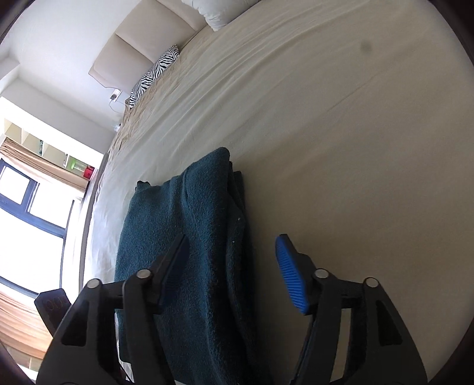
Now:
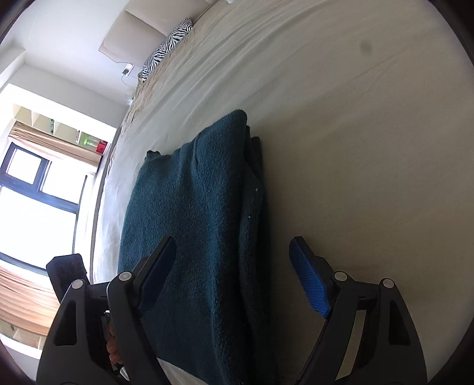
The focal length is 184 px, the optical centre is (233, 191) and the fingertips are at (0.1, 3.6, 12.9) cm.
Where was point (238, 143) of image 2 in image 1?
[222, 179]
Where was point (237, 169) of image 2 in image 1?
[222, 202]
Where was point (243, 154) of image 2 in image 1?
[227, 188]
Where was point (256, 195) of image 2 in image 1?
[239, 223]
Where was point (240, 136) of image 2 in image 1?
[224, 173]
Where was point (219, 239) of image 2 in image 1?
[209, 261]
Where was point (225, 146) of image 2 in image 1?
[211, 181]
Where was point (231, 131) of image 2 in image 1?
[216, 168]
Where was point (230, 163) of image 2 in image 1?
[216, 196]
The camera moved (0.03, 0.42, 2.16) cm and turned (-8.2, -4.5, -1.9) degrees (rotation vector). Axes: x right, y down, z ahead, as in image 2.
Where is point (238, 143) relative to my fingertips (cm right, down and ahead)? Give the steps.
Match in image 1: (222, 179)
Lens distortion: small
Without the rotation = (222, 179) rotated by (8.2, 4.5, 1.9) degrees = (237, 152)
Disparity in y = 152 - 143 = 9 px, too small to triangulate
Depth ~ 16.2 cm
Right of the camera = (x - centre x) * depth / focal length = (238 - 233) * 16.2 / 184 = 0.4 cm
Down from the camera = (y - centre y) * depth / focal length = (143 - 191) * 16.2 / 184 = -4.2 cm
Offset = (right, down, depth) - fingertips = (0.4, -4.2, 16.2) - (0.1, 3.6, 12.9) = (0.3, -7.8, 3.3) cm
Would closing now pinch that exact spot? no
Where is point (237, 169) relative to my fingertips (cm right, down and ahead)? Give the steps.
Match in image 1: (222, 202)
Lens distortion: small
Without the rotation = (222, 202) rotated by (8.2, 4.5, 1.9) degrees = (237, 175)
Disparity in y = 175 - 169 = 6 px, too small to triangulate
Depth ~ 15.0 cm
Right of the camera = (x - centre x) * depth / focal length = (237 - 233) * 15.0 / 184 = 0.3 cm
Down from the camera = (y - centre y) * depth / focal length = (169 - 191) * 15.0 / 184 = -1.8 cm
Offset = (right, down, depth) - fingertips = (0.3, -1.8, 15.0) - (0.1, 3.6, 12.9) = (0.2, -5.4, 2.1) cm
Would closing now pinch that exact spot? no
